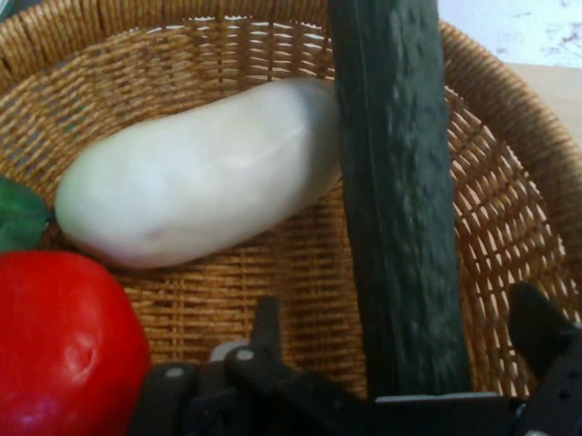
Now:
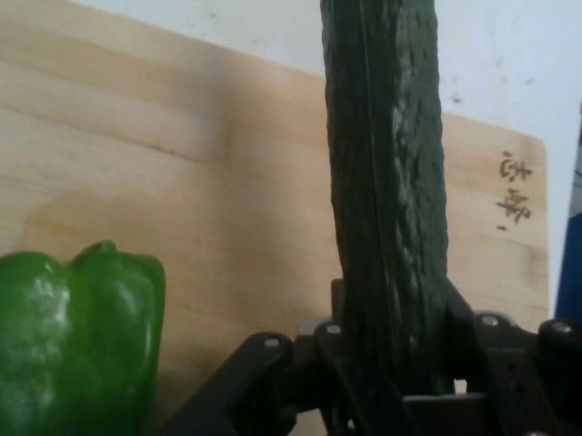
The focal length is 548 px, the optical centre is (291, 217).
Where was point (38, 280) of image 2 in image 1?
out of view
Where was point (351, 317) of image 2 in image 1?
moved
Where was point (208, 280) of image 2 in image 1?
out of view
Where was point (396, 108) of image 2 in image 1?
moved
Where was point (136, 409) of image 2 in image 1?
out of view
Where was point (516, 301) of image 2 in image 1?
out of view
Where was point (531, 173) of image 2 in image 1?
out of view
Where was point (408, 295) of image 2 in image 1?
moved
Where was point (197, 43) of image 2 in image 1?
out of view
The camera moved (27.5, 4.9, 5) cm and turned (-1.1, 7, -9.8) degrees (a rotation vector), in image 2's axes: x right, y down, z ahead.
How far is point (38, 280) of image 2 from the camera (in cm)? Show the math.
Same point in image 1: out of view, so can't triangulate
Estimated depth ≈ 16.9 cm
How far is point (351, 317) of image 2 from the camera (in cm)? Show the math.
Same point in image 1: it moved, so can't triangulate
Estimated depth ≈ 14.7 cm
